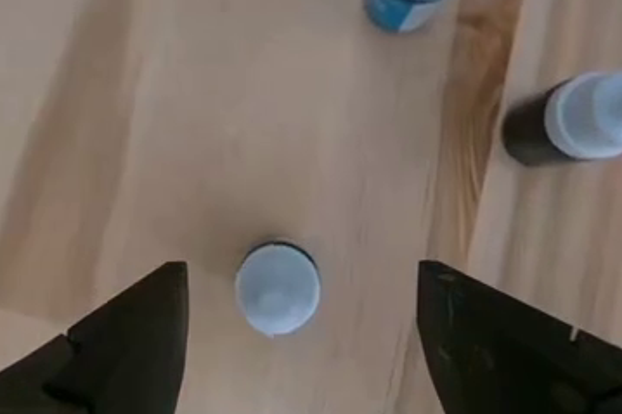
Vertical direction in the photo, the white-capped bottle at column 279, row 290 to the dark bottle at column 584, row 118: up.
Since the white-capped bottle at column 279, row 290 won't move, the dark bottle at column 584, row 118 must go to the left in the image to meet it.
